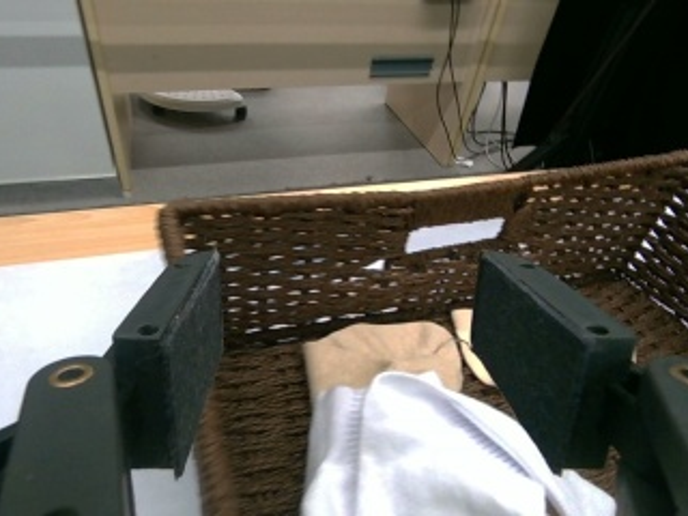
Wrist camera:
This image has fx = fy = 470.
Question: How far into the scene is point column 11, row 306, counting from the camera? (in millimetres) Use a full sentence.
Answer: Point column 11, row 306 lies at roughly 320 millimetres from the camera.

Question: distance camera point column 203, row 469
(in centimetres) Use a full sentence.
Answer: Point column 203, row 469 lies at roughly 14.4 centimetres from the camera.

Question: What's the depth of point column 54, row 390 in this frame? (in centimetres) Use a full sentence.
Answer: In camera coordinates, point column 54, row 390 has a depth of 5.9 centimetres.

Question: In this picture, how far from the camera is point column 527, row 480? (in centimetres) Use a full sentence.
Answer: In this image, the depth of point column 527, row 480 is roughly 21.0 centimetres.

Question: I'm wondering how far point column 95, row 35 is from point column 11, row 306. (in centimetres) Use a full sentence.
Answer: Point column 11, row 306 and point column 95, row 35 are 110.1 centimetres apart.

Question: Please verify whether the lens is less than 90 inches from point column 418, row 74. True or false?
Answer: true

